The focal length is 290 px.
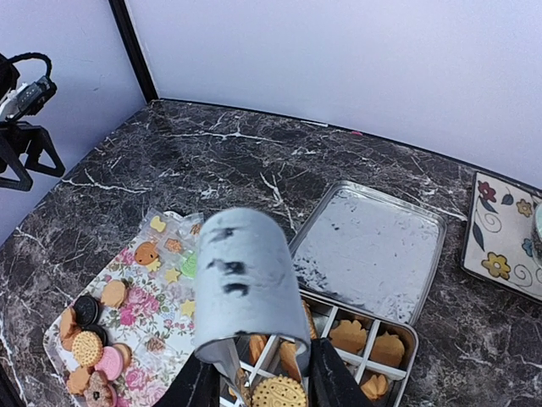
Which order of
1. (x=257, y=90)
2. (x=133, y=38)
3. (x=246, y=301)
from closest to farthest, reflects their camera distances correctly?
(x=246, y=301) → (x=257, y=90) → (x=133, y=38)

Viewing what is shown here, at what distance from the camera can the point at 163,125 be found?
648 mm

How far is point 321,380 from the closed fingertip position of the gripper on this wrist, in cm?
2.8

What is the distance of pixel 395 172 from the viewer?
448 millimetres

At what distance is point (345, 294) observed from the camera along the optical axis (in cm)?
32.7

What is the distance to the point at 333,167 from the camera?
1.558 feet

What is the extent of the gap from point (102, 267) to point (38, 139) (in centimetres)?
22.0

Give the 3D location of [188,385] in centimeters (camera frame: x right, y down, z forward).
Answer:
(-2.0, 4.7, 6.4)

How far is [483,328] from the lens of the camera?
0.26m

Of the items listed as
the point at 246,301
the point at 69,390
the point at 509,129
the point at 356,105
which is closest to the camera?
the point at 246,301

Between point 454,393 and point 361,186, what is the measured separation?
31.6 cm

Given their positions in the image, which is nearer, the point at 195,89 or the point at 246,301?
the point at 246,301

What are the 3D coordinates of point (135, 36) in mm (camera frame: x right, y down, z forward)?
(-352, -462, 653)

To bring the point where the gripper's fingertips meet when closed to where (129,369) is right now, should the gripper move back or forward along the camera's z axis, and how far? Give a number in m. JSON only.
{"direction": "forward", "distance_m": 0.196}

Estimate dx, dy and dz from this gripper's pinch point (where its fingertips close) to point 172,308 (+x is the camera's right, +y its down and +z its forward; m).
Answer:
(-0.116, 0.080, 0.248)

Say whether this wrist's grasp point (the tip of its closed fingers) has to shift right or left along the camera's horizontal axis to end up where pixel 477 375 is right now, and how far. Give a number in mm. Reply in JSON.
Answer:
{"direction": "right", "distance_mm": 244}

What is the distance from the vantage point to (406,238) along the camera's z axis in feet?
1.19

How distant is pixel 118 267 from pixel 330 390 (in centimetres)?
40.5

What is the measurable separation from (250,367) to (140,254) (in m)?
0.24

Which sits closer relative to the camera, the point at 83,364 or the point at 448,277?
the point at 83,364

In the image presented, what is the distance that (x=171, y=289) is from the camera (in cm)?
35.9

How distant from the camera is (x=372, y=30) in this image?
0.40 metres

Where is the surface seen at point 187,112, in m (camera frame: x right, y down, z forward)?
(-0.185, -0.225, 0.673)

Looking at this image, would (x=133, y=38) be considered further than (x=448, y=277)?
Yes

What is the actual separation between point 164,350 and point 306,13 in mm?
560

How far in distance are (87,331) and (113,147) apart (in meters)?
0.46

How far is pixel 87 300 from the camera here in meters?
0.34
